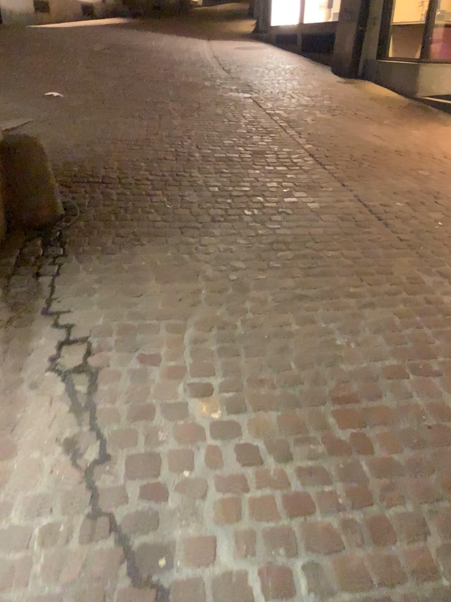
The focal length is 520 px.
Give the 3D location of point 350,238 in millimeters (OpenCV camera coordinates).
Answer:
(741, -374, 3105)

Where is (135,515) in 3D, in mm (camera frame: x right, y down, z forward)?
(-244, 578, 1420)

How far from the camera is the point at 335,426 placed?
1751mm

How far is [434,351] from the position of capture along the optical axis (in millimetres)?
2134

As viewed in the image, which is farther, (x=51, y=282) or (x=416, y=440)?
(x=51, y=282)

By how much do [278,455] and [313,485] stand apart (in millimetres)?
143

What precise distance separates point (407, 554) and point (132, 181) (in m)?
2.97

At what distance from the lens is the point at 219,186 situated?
3710mm

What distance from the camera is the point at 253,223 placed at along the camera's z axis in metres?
3.20

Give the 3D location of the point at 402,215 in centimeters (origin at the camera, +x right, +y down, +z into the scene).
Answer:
(117, -57, 347)

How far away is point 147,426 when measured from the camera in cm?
171

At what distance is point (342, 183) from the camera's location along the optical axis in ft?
13.0

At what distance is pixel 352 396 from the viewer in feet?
6.19

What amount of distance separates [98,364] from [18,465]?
1.65 ft

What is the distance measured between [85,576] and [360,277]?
75.3 inches

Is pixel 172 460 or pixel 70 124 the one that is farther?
pixel 70 124

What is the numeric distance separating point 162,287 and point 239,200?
125 cm

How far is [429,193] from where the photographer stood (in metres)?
3.88

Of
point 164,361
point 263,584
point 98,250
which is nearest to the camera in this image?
point 263,584

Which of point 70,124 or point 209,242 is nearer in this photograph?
point 209,242

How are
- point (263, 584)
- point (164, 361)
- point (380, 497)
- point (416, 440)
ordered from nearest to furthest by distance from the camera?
point (263, 584) → point (380, 497) → point (416, 440) → point (164, 361)

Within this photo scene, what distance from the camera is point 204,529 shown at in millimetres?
1393

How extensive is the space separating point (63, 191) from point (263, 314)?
5.95 feet
